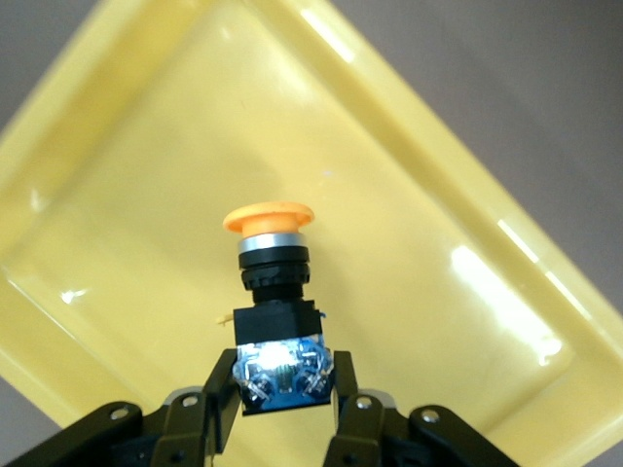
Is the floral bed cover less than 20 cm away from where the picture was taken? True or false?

I can't find the floral bed cover in this picture.

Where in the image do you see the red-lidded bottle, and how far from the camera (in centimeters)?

I can't tell, because I don't see any red-lidded bottle.

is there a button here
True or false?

True

